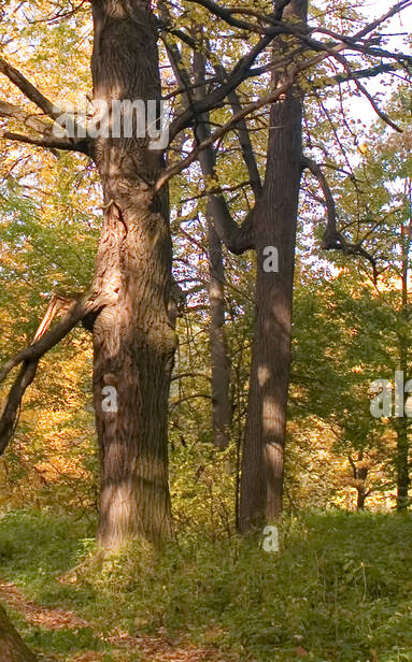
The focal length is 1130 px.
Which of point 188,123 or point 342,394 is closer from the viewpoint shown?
point 188,123

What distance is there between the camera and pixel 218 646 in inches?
353

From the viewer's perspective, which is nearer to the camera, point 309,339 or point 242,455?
point 242,455

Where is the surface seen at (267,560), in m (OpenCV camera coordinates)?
(0.52, 1.99, 10.39)

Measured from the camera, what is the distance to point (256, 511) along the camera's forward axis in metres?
14.4

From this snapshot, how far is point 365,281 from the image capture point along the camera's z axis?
67.1 feet

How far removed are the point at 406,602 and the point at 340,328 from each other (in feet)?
34.6

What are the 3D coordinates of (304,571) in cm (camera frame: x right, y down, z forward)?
(81, 199, 996)

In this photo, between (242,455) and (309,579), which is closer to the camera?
(309,579)

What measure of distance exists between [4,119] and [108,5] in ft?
7.60

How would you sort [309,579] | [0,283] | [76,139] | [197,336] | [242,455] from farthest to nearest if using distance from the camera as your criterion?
[197,336]
[0,283]
[242,455]
[76,139]
[309,579]

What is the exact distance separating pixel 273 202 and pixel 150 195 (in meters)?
4.00

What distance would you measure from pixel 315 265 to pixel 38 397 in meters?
7.78

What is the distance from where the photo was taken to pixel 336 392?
1889 cm

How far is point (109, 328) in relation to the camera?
439 inches

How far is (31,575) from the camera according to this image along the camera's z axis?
12407 mm

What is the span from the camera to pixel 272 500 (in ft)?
47.8

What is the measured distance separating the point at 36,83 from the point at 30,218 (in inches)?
230

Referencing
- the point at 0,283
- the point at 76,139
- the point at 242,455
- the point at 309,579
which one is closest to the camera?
the point at 309,579

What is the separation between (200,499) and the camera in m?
16.6

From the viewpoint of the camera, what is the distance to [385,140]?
15319mm

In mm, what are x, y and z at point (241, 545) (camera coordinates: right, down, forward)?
(327, 2046, 11391)

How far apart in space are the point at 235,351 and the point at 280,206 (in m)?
4.78
